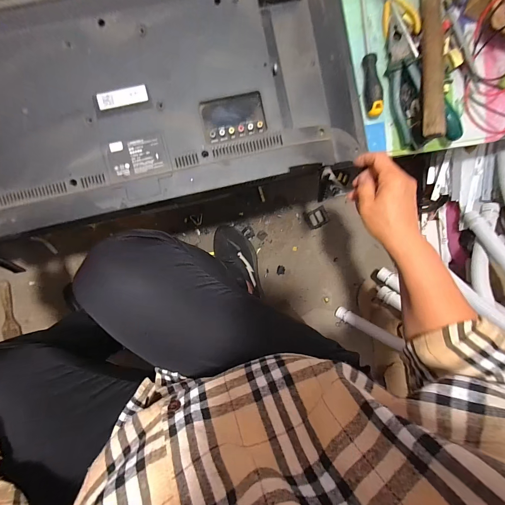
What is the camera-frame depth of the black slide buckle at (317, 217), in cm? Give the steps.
Edges: (305, 221), (326, 213)
True span across the line of sight: about 6.7 cm
Apparent span = sqrt((326 - 305)^2 + (221 - 213)^2) = 22 px
Focal length: about 270 px
Distance = focal length * true span / apparent span = 270 * 6.7 / 22 = 82.2 cm
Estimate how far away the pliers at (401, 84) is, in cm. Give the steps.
Edges: (398, 24), (403, 146)
True span across the line of sight: about 20.5 cm
Apparent span = sqrt((403 - 398)^2 + (146 - 24)^2) = 122 px
Distance = focal length * true span / apparent span = 270 * 20.5 / 122 = 45.4 cm
